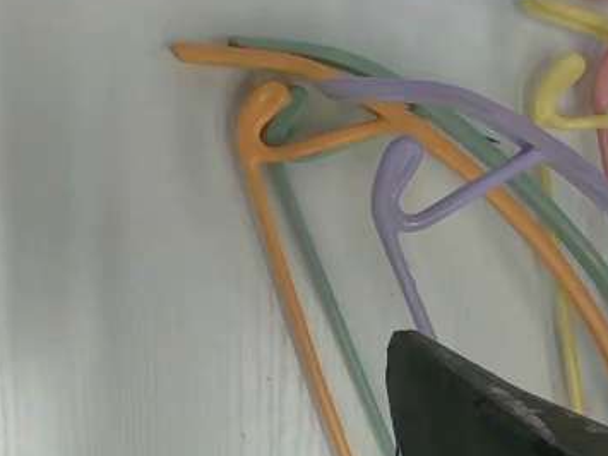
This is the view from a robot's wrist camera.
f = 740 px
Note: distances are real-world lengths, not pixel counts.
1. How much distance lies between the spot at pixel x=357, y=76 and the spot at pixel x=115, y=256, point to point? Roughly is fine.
roughly 11 centimeters
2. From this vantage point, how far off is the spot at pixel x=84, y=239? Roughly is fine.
It's roughly 27 centimeters from the lens.
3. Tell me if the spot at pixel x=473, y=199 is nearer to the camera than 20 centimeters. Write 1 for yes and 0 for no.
0
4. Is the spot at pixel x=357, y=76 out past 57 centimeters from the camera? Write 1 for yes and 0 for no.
0
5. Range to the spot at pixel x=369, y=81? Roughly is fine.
Looks like 29 centimeters.
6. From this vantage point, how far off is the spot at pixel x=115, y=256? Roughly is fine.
The spot at pixel x=115, y=256 sits about 27 centimeters away.
